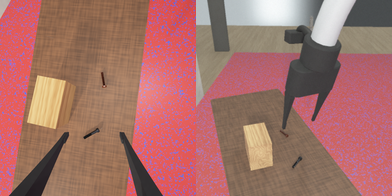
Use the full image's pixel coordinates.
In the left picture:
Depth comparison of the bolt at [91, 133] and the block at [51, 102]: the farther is the bolt.
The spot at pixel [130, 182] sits 26 cm from the camera.
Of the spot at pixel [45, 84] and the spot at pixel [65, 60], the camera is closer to the spot at pixel [45, 84].
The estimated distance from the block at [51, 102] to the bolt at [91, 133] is 11 cm.
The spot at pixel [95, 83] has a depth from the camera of 27 cm.
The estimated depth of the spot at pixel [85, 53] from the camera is 28 cm.
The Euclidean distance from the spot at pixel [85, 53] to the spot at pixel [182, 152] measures 29 cm.
